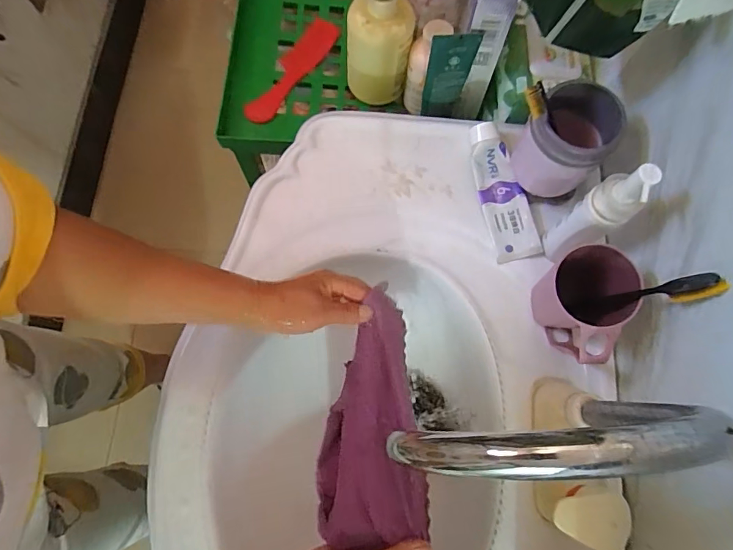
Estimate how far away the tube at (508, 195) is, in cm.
53.3
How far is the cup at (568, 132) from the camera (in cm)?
47.5
